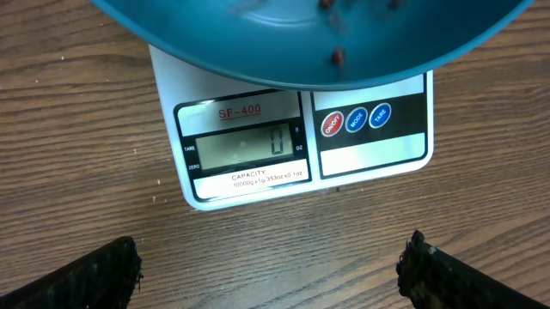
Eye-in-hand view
How far away from the viewer does the blue bowl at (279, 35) sit?
=> ~134 mm
How much space is there between your fingertips and the white scale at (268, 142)?
=> ~74 mm
In the wrist cam view, is the blue bowl up or down from where the gripper points, and by how much?
=> up: 65 mm
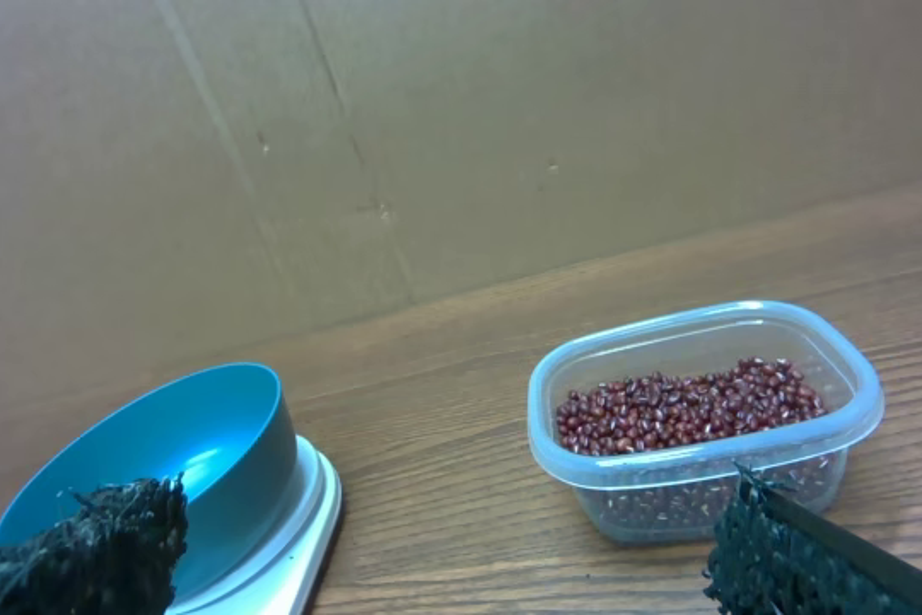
How far away from the viewer does the round blue bowl at (207, 429) sit?
=> ~405 mm
How much space is there between your fingertips and the white scale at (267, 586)?
=> ~272 mm
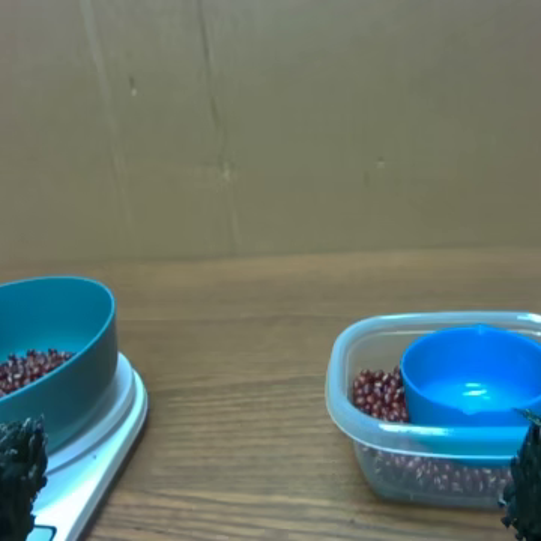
How far away from the viewer does the small blue scoop sit?
=> ~323 mm
How much space is there between your fingertips and the blue bowl at (39, 313)?
=> ~360 mm
